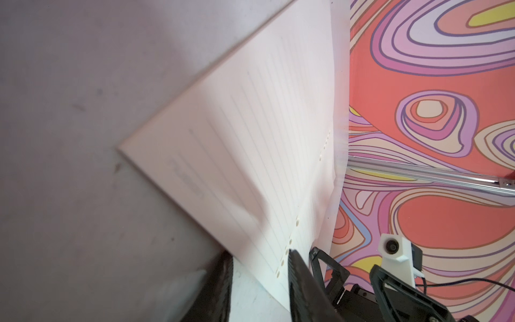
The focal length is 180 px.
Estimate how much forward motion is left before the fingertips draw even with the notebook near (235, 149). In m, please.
0.011 m
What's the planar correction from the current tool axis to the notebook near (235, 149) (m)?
0.011 m to the left, 0.055 m up
